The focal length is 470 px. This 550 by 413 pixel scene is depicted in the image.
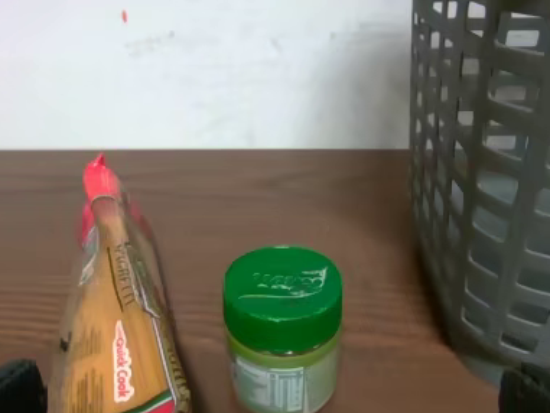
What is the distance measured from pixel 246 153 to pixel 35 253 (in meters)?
0.284

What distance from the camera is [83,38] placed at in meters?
0.567

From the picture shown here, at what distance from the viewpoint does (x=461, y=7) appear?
231 millimetres

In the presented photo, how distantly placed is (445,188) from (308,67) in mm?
330

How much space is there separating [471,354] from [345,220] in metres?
0.197

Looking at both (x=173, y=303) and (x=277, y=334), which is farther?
(x=173, y=303)

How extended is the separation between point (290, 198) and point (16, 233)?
28.0 centimetres

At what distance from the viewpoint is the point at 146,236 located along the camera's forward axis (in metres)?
0.438

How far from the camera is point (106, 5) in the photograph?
1.796ft

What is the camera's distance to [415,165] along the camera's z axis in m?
0.385

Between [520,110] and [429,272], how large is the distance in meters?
0.192

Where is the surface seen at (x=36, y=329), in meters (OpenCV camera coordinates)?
(-0.177, 0.092, 0.341)

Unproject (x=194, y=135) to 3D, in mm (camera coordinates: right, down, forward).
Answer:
(-107, -94, 623)

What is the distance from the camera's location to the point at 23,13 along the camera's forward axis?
0.556 m

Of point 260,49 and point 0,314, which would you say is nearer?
point 0,314

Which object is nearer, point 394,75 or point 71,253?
point 71,253

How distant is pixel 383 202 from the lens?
497 mm

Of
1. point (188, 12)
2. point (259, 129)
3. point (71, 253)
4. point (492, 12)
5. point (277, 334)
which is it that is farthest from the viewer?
point (259, 129)

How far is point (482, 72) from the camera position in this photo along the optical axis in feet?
0.702

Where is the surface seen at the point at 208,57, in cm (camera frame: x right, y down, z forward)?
(-8.0, -18.0, 57.2)

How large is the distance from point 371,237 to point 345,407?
0.191m

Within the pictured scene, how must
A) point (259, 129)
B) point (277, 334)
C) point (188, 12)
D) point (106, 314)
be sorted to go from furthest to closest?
point (259, 129), point (188, 12), point (106, 314), point (277, 334)

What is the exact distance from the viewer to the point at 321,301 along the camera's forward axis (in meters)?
0.241
